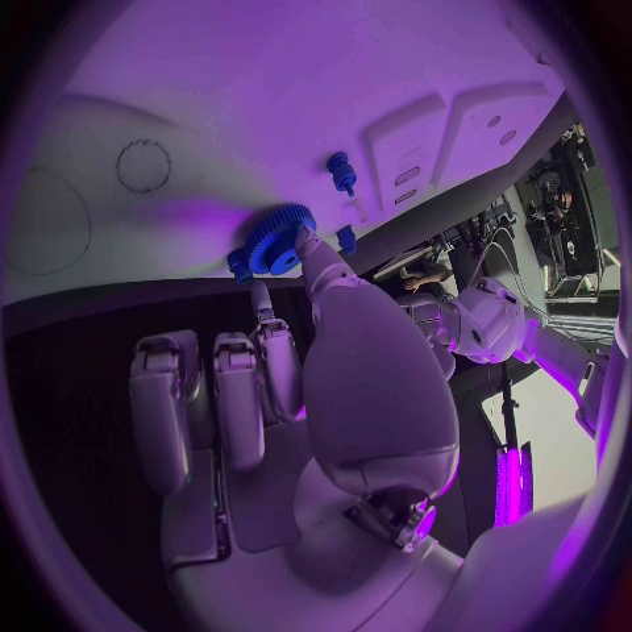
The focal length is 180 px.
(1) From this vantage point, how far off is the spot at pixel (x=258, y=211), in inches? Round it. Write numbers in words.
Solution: Four inches.
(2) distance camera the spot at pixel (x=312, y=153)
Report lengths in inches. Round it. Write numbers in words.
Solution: Three inches.
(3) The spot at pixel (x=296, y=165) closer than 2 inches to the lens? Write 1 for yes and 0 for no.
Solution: 0
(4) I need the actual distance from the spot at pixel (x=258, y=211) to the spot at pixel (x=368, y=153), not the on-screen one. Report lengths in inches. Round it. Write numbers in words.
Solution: Three inches.
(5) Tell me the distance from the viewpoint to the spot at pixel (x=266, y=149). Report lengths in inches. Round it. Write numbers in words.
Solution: Three inches.
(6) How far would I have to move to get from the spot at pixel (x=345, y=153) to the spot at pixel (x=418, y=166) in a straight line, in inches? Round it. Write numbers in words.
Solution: Three inches.
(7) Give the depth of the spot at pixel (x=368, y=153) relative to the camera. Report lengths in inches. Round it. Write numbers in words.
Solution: Four inches.
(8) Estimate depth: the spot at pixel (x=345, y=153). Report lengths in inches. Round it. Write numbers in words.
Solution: Three inches.
